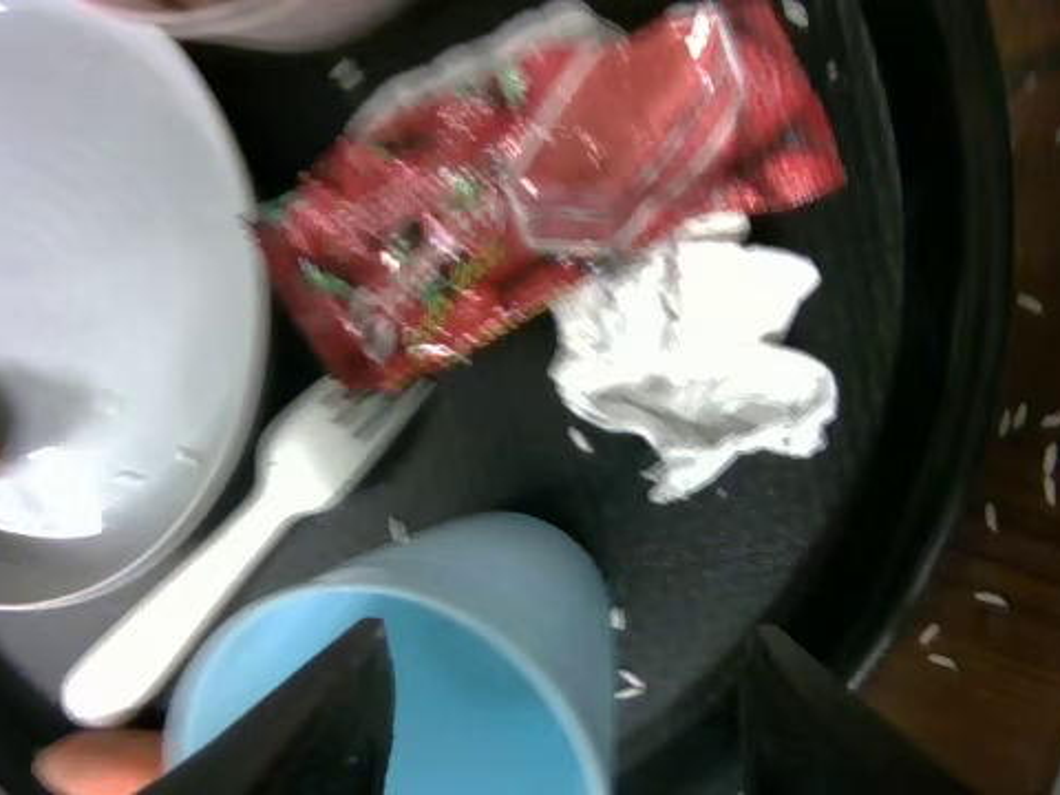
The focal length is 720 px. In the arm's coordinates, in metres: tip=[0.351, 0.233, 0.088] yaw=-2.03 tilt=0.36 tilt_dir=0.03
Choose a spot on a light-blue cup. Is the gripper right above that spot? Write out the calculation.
Light-blue cup: at (484, 595)
Where the gripper would land: (620, 490)
Offset right in the picture ≈ -0.015 m
Offset up in the picture ≈ -0.001 m
Picture right, in the arm's axes = (cos(yaw), sin(yaw)) = (cos(-2.03), sin(-2.03)) = (-0.443, -0.896)
Picture up, in the arm's axes = (-sin(yaw), cos(yaw)) = (0.896, -0.443)
Move = offset right × picture right + offset up × picture up = -0.015 × (-0.443, -0.896) + (-0.001) × (0.896, -0.443) = (0.006, 0.014) m
New position = tip + move = (0.351, 0.233) + (0.006, 0.014) = (0.357, 0.247) m
Distance to move = √(0.006² + 0.014²) = 0.015 m
Lined up (within 0.02 m)? 0.015 < 0.02, so yes
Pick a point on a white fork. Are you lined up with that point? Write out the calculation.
White fork: at (332, 431)
Where the gripper would land: (620, 490)
Offset right in the picture ≈ -0.076 m
Offset up in the picture ≈ 0.015 m
Picture right, in the arm's axes = (cos(yaw), sin(yaw)) = (cos(-2.03), sin(-2.03)) = (-0.443, -0.896)
Picture up, in the arm's axes = (-sin(yaw), cos(yaw)) = (0.896, -0.443)
Move = offset right × picture right + offset up × picture up = -0.076 × (-0.443, -0.896) + 0.015 × (0.896, -0.443) = (0.047, 0.061) m
New position = tip + move = (0.351, 0.233) + (0.047, 0.061) = (0.398, 0.294) m
Distance to move = √(0.047² + 0.061²) = 0.077 m
Lined up (within 0.02 m)? 0.077 ≥ 0.02, so no
